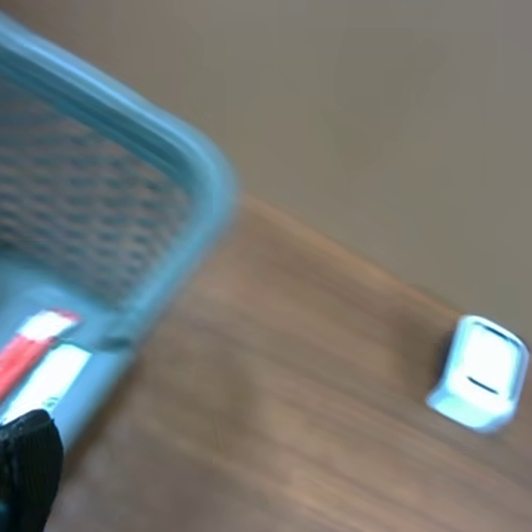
Would you say the grey plastic basket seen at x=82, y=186 is left or right of the gripper?
left
What distance is the grey plastic basket from the camera at, in centimetres? No need to be exact. Digits only.
41
